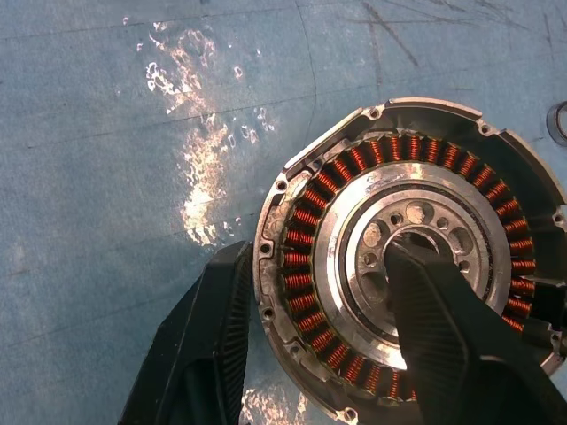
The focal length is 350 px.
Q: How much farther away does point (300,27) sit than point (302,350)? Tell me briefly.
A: 2.9 cm farther.
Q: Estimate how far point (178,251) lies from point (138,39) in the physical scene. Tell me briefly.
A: Straight line: 7.4 cm.
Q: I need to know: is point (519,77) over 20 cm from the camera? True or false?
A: false
